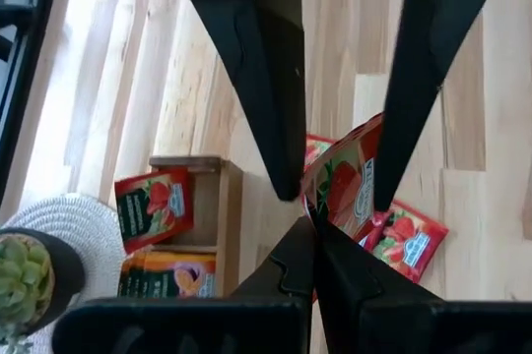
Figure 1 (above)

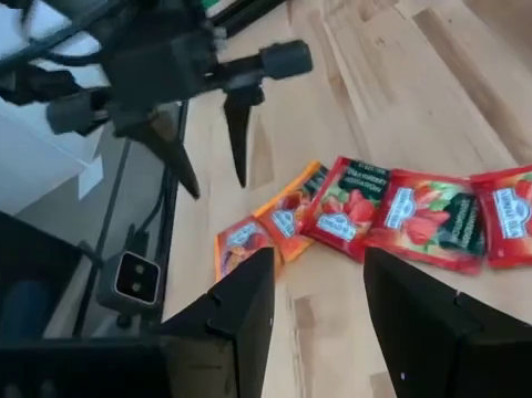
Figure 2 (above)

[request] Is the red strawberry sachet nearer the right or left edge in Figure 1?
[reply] left
